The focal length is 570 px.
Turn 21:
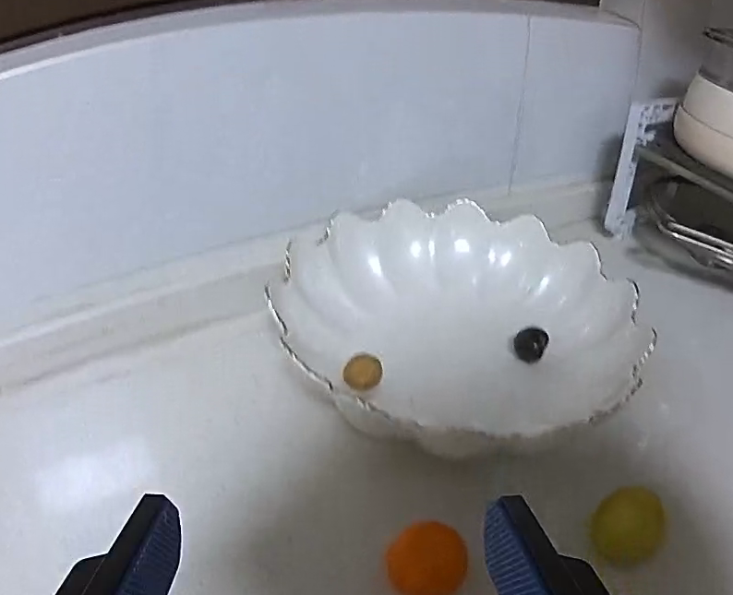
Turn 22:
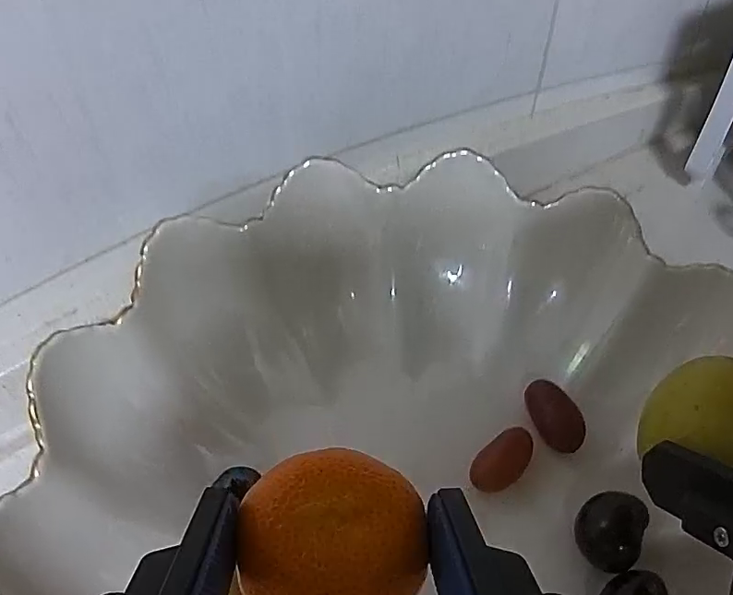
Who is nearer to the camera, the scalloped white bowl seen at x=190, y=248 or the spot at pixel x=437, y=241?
Looks like the scalloped white bowl seen at x=190, y=248.

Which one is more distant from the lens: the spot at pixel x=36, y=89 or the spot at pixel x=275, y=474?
I think the spot at pixel x=36, y=89.

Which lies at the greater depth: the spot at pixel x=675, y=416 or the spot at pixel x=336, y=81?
The spot at pixel x=336, y=81, by depth.

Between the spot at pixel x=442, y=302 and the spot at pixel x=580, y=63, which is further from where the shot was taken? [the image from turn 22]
The more distant is the spot at pixel x=580, y=63.

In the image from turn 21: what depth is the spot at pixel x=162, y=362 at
That's 43.9 cm.

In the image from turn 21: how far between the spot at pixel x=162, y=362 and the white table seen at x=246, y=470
~13.7 cm

